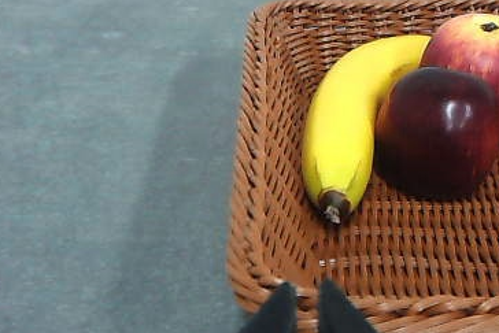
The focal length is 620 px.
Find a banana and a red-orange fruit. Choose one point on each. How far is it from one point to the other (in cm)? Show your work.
Banana: pixel (346, 114), depth ≈ 32.5 cm
Red-orange fruit: pixel (490, 60), depth ≈ 33.6 cm
Offset in the image plane ≈ 8.4 cm
Depth offset = 33.6 - 32.5 = 1.1 cm
Distance = sqrt(offset in the image plane^2 + depth offset^2) = sqrt(8.4^2 + 1.1^2) = 8.5 cm
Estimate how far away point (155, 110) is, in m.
0.423
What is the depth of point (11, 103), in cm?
42.9
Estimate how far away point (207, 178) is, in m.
0.357
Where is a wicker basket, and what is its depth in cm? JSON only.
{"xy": [476, 321], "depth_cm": 19.5}
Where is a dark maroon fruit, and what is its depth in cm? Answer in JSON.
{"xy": [437, 129], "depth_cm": 30.1}
